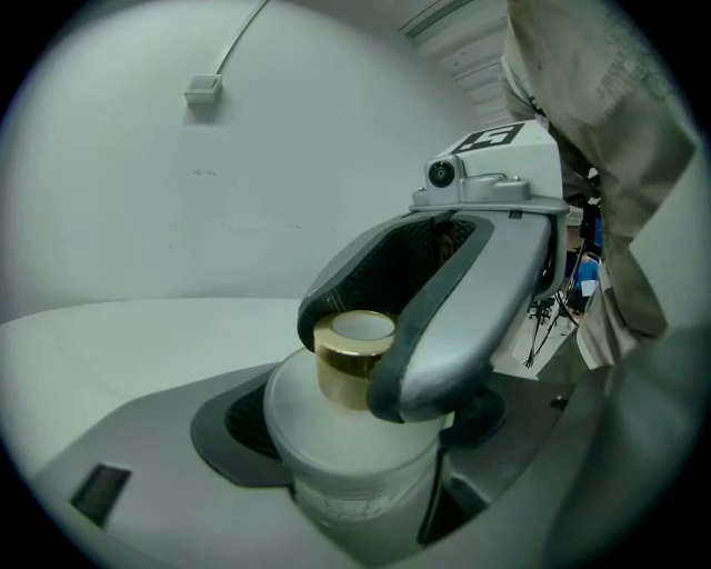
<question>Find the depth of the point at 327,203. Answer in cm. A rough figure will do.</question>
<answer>About 49 centimetres.</answer>
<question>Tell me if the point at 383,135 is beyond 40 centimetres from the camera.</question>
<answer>yes</answer>
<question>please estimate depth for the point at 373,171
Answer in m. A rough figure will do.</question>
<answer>Looks like 0.56 metres.</answer>
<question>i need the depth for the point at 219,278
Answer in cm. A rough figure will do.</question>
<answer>Estimated at 36 centimetres.</answer>
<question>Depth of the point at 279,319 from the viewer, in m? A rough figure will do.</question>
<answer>About 0.31 metres.</answer>
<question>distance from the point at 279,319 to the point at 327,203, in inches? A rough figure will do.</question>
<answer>Approximately 15 inches.</answer>
